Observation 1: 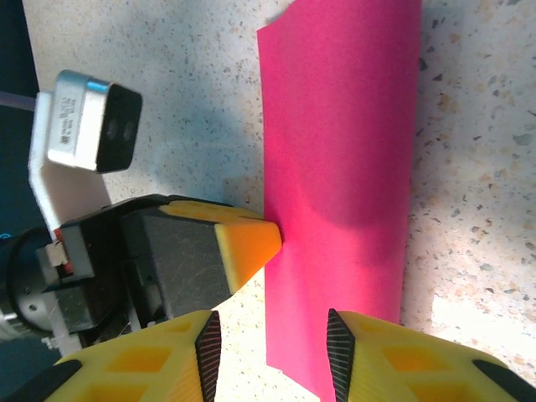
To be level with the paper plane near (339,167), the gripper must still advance two inches.
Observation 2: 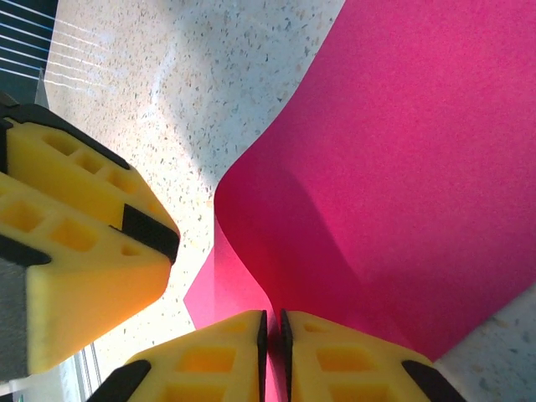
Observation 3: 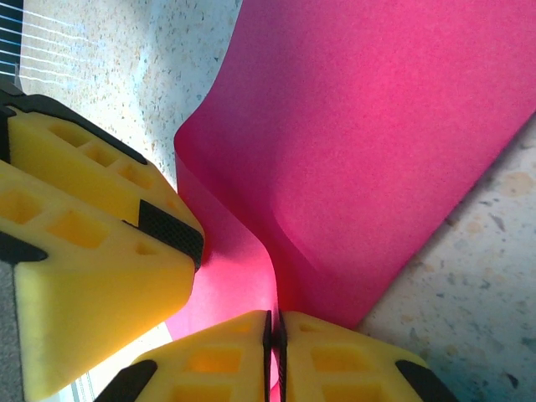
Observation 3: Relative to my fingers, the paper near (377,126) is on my right.
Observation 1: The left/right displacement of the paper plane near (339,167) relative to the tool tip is one inch to the right.
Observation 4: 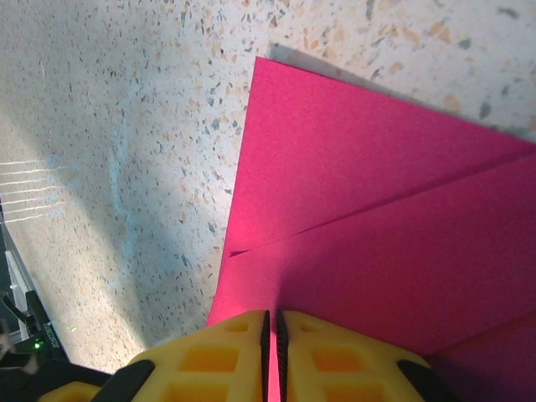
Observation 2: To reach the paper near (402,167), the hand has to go right.
